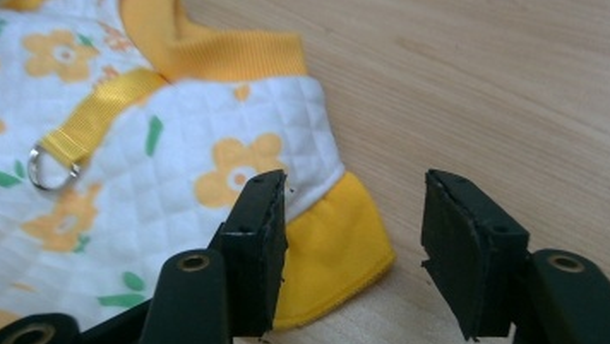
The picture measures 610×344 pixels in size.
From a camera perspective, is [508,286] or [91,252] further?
[91,252]

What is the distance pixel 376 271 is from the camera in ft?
0.394

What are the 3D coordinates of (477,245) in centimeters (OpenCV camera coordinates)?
(3.3, 1.4, 6.9)

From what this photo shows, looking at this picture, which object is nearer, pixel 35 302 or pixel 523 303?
pixel 523 303

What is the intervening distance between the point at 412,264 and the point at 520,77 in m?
0.107

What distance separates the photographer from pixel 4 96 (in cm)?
16.1

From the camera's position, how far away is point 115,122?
0.143 m

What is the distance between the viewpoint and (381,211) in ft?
0.446

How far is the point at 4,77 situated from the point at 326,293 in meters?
0.160

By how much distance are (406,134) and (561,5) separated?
12.7 centimetres

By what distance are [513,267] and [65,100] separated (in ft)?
0.561

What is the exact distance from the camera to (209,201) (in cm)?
11.8

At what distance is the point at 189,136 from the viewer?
130 mm

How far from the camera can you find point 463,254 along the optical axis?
0.076 meters

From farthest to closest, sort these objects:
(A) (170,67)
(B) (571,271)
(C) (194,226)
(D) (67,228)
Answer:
1. (A) (170,67)
2. (D) (67,228)
3. (C) (194,226)
4. (B) (571,271)

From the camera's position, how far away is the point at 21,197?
5.57 inches

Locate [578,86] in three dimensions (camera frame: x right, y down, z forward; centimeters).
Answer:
(12.4, -3.9, 16.2)

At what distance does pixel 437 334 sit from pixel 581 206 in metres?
0.074

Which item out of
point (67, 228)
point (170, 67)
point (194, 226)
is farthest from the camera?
point (170, 67)

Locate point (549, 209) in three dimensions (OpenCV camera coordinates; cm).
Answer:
(8.9, 1.4, 13.1)

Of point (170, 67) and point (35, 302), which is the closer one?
point (35, 302)

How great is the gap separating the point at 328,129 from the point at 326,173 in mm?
19

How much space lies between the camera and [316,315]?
0.116 metres
